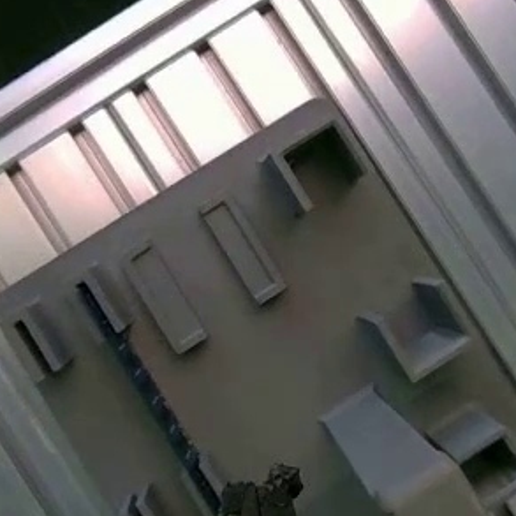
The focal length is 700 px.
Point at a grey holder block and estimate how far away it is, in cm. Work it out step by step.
Position in the image: (434, 511)
Opposite edges: (374, 497), (443, 453)
Size in pixels = sqrt((443 - 374)**2 + (497 - 453)**2) = 82 px
True size ~ 2.7 cm
Depth = focal length * true size / size in pixels = 700 * 2.7 / 82 = 23.0 cm
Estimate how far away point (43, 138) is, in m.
0.37
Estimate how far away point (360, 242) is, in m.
0.36
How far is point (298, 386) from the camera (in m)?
0.36
